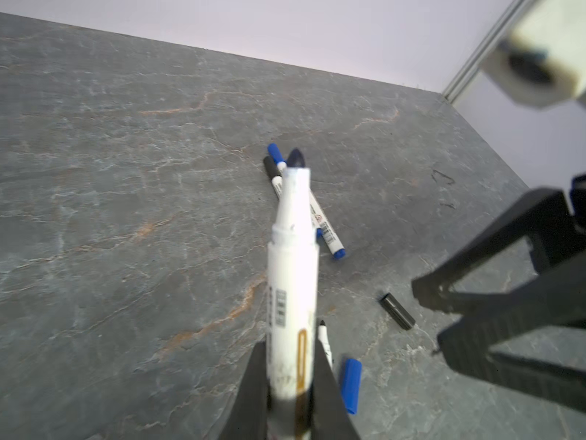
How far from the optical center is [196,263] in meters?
0.225

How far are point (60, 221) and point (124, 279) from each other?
7.9cm

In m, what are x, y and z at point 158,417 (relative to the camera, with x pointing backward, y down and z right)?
(-0.162, 0.123, -0.090)

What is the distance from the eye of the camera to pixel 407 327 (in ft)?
0.813

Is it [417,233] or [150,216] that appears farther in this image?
[417,233]

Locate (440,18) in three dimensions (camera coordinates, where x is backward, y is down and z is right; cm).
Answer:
(-54.7, -41.0, 31.9)

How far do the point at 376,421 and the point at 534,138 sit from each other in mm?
647

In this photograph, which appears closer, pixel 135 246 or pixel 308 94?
pixel 135 246

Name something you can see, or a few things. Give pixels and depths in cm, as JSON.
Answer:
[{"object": "uncapped white pen", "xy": [292, 266], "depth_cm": 6.2}, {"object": "black pen cap", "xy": [397, 310], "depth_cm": 25.1}]

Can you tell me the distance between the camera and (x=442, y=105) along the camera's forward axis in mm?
633

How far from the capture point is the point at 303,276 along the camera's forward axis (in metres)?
0.063

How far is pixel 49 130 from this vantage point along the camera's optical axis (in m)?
0.252

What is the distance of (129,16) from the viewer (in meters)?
0.385

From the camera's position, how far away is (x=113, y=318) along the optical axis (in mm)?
183

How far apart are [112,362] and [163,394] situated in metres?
0.041

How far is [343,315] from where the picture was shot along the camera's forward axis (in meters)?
0.242

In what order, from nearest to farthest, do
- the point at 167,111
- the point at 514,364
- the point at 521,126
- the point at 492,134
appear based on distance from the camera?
the point at 514,364, the point at 167,111, the point at 521,126, the point at 492,134

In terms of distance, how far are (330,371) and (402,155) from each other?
434mm
